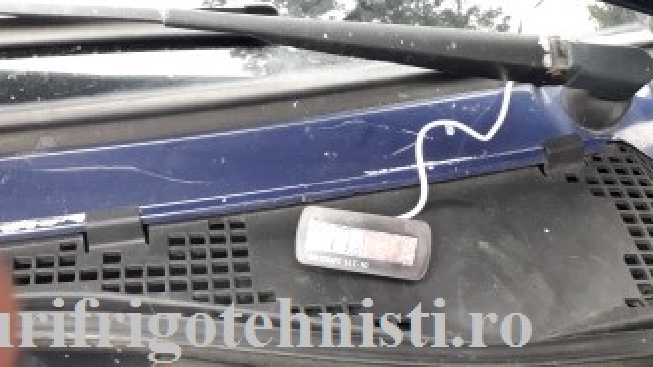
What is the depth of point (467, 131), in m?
0.447
